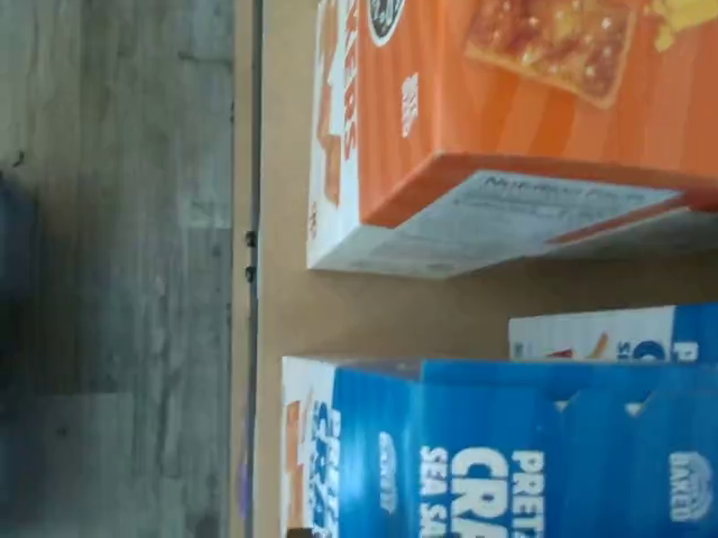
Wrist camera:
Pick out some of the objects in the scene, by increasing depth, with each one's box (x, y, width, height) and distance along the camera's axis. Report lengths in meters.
blue cracker box: [282, 358, 436, 180], 0.125 m
orange cracker box: [307, 0, 411, 278], 0.135 m
blue cracker box: [509, 303, 209, 61], 0.224 m

